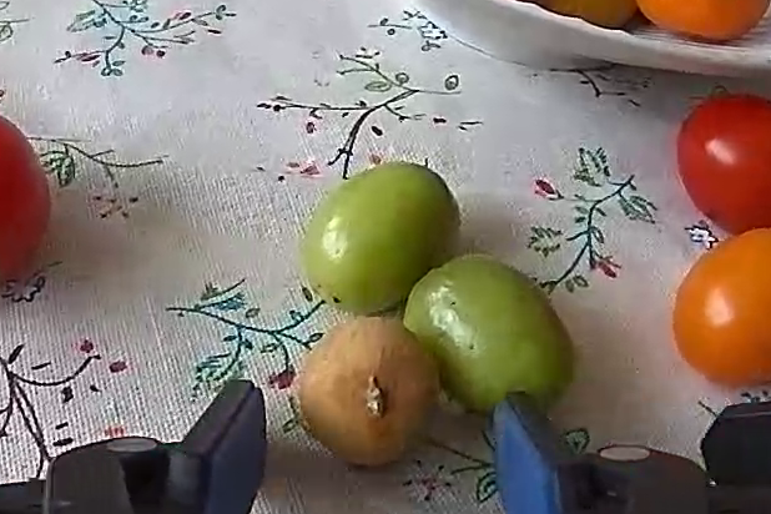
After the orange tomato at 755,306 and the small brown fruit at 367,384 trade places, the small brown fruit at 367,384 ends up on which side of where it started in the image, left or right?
right
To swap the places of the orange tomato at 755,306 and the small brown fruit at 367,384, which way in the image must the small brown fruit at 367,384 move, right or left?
right
